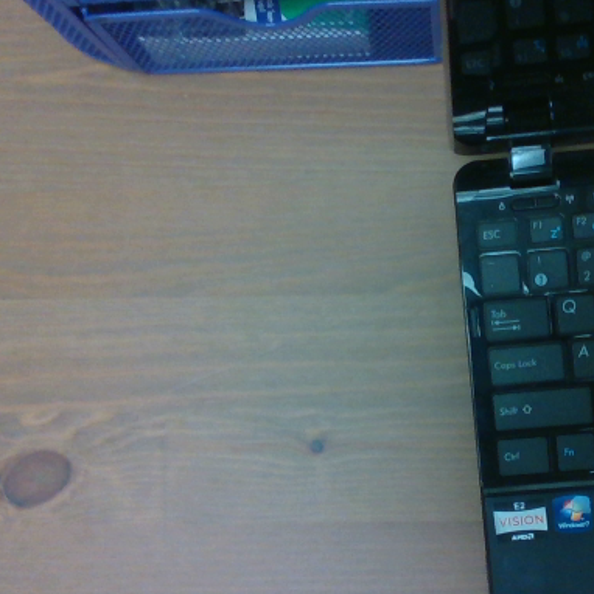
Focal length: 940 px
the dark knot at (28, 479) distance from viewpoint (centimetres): 36.1
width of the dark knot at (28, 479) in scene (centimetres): 2.6
